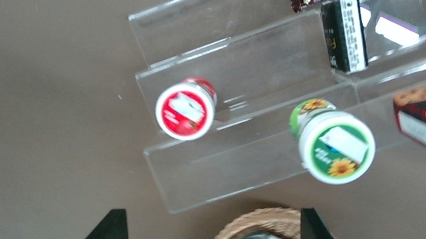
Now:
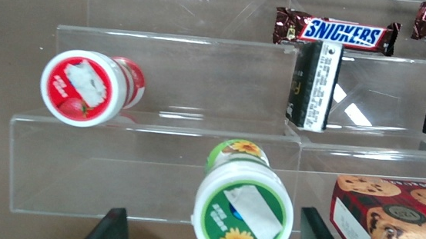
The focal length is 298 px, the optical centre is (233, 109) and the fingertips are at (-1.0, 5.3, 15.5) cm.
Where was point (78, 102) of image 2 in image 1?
[187, 123]
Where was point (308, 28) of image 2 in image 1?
out of view
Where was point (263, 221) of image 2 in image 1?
[353, 147]
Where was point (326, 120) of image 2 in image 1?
[366, 57]
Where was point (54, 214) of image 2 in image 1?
[199, 204]
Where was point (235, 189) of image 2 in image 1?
[326, 133]
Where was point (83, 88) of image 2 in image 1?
[187, 112]
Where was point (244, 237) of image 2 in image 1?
[344, 161]
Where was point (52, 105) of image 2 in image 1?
[171, 132]
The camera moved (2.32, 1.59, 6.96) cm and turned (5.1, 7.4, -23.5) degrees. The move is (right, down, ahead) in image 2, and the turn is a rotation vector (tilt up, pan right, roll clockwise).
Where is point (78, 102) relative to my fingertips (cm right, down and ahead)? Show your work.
Same point in image 1: (187, 123)
Lens distortion: small
Corrected for the turn = (187, 123) rotated by (-5.1, -7.4, 23.5) degrees = (140, 122)
Shift in x = 140 - 78 = 62 px
Pixels from centre = 140 - 233 = -93 px
Depth = (focal length * move right - pixels from centre * move ahead) / shift = (298 * 2.32 - (-93) * 6.96) / 62 = (691.36 - (-647.28)) / 62 = 1338.64 / 62 = 21.6 cm
Right of the camera ~ -11.4 cm
Down from the camera ~ -0.5 cm
From the fingertips = (right, down, depth) - fingertips = (-11.4, -0.5, 21.6) - (-1.0, 5.3, 15.5) = (-10.4, -5.8, 6.1) cm
Is that point where the fingertips would close? no
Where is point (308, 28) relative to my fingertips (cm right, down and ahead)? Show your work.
Same point in image 1: out of view, so can't triangulate
Depth ~ 32.9 cm
Right of the camera ~ 8.3 cm
Down from the camera ~ -9.1 cm
From the fingertips = (right, down, depth) - fingertips = (8.3, -9.1, 32.9) - (-1.0, 5.3, 15.5) = (9.3, -14.4, 17.4) cm
Is that point where the fingertips would close? no
